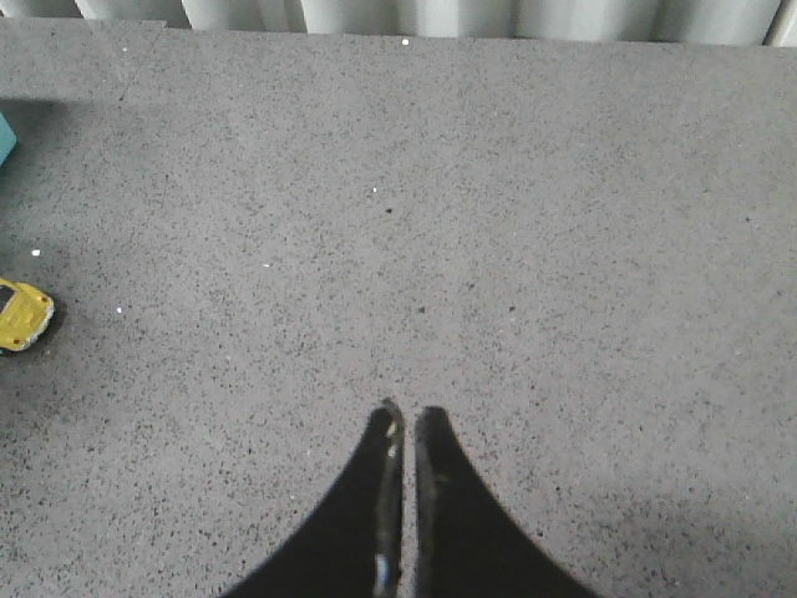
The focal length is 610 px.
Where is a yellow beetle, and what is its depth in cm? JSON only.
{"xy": [26, 308], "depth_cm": 41.5}
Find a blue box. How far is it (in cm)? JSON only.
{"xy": [6, 136], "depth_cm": 52.8}
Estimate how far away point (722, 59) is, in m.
0.53
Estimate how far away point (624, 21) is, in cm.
55.5
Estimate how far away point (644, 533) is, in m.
0.33
